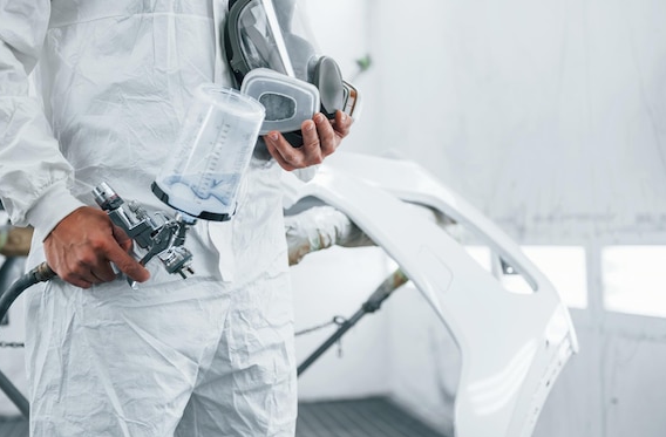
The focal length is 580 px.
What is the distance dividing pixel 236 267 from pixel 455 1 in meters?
1.80

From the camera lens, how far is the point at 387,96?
8.97 ft

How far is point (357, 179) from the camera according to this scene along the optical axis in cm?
118

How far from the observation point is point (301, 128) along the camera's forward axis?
0.66 m

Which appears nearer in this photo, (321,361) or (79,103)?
(79,103)

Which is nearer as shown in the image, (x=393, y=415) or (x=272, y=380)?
(x=272, y=380)

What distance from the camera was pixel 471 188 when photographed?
211 cm

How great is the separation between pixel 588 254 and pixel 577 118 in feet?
1.22

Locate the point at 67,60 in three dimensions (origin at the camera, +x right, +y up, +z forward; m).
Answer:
(-0.31, 0.18, 0.66)

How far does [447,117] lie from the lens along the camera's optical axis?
2.26 meters

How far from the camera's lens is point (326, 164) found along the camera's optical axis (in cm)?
123

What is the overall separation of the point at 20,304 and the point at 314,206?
1718 millimetres

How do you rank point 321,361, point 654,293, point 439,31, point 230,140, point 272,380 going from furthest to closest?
point 321,361 > point 439,31 > point 654,293 > point 272,380 > point 230,140

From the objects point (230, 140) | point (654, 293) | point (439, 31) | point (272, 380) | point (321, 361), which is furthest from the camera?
point (321, 361)

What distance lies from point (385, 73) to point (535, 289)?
183 cm

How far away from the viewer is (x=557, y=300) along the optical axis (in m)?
1.06

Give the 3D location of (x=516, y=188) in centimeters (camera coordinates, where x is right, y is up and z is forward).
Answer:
(59, 10, 186)

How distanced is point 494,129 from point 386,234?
106cm

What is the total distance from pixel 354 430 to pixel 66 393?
193 centimetres

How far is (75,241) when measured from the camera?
1.82 ft

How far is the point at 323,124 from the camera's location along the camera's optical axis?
26.3 inches

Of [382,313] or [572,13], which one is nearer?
[572,13]

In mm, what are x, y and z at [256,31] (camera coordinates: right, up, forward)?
(-90, 220, 677)
